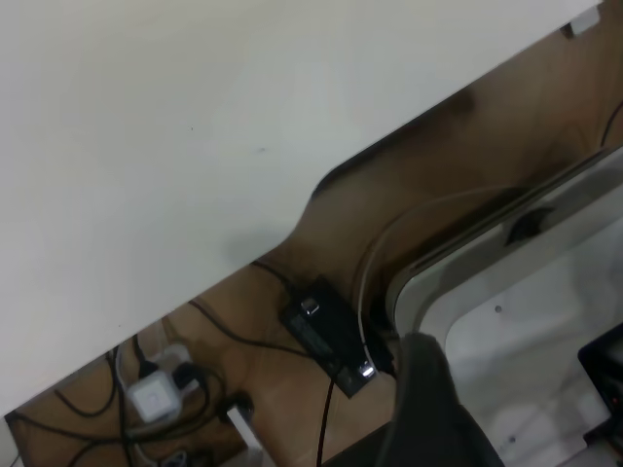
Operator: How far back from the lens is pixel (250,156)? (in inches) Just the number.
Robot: 16.4
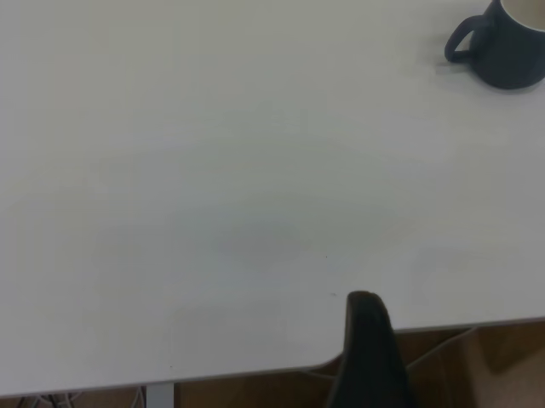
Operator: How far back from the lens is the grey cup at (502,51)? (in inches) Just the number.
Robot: 20.8
